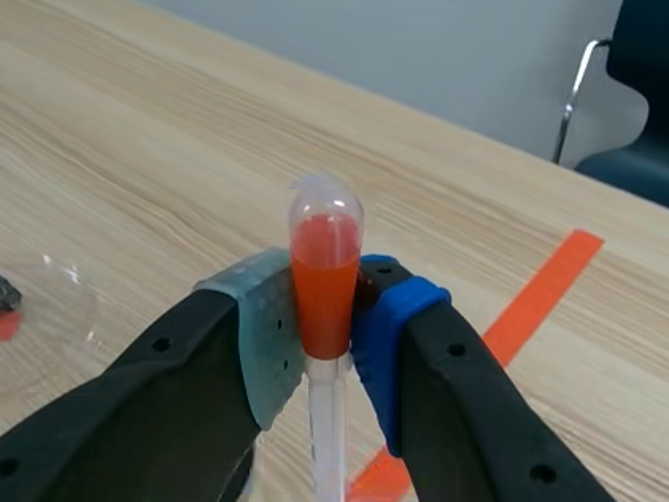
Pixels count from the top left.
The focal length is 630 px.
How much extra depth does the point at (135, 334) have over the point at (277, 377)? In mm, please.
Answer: approx. 206 mm
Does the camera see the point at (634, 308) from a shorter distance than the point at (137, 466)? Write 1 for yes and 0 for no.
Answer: 0
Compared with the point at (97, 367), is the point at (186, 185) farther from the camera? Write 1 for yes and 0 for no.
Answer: 1
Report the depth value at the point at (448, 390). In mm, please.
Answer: approx. 78 mm
